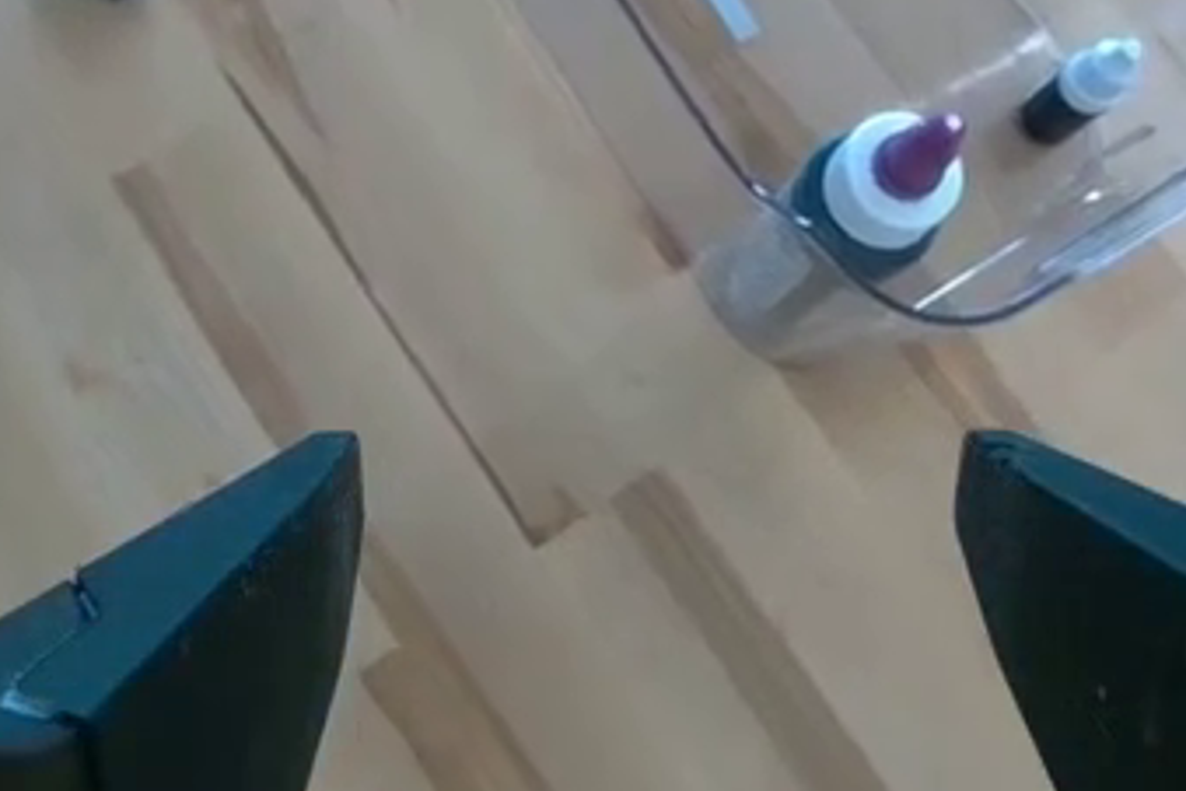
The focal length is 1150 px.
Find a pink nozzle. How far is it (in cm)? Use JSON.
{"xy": [914, 159], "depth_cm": 23.8}
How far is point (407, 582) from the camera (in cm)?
30.9
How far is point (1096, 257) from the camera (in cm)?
34.7
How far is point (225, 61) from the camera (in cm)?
34.1
